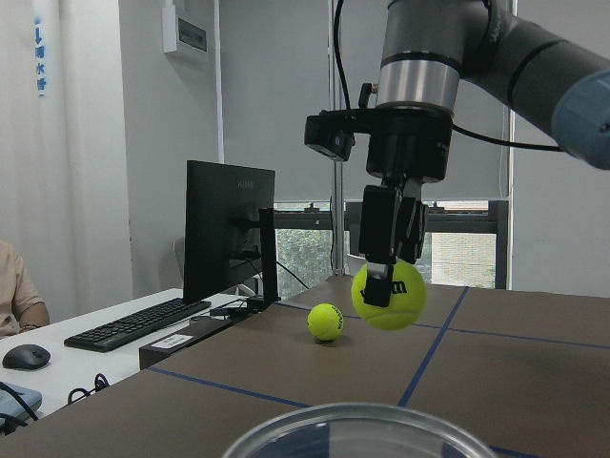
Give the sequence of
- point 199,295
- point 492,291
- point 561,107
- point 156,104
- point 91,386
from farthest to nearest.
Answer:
1. point 156,104
2. point 492,291
3. point 199,295
4. point 91,386
5. point 561,107

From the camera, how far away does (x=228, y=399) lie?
598 mm

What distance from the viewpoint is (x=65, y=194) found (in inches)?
89.70

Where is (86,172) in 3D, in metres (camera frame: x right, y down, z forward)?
(-1.120, -0.301, 2.265)

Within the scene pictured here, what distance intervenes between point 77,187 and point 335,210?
1.58 metres

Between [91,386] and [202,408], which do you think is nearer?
[202,408]

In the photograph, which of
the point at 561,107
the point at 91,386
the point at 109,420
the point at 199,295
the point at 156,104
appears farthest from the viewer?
the point at 156,104

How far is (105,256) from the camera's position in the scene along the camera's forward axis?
2.27 meters

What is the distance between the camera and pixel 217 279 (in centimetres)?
107.8

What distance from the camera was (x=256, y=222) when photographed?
1.22 meters

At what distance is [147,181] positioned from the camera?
2.29 meters

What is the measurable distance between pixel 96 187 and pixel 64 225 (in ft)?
0.90

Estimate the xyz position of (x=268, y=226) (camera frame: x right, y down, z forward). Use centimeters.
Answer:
(-9.7, -1.1, 117.0)

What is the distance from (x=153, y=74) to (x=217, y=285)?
1.67 meters

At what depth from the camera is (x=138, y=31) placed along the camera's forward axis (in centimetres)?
222.4

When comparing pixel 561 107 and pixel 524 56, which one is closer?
pixel 561 107

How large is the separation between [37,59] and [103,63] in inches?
13.51

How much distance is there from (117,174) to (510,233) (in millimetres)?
1978

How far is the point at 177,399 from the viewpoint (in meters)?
0.60

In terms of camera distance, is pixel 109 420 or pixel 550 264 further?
pixel 550 264

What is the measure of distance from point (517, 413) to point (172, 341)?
666 millimetres

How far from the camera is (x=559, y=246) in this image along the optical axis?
2.11 m

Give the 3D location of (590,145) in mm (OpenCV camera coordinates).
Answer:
(232, -69, 358)
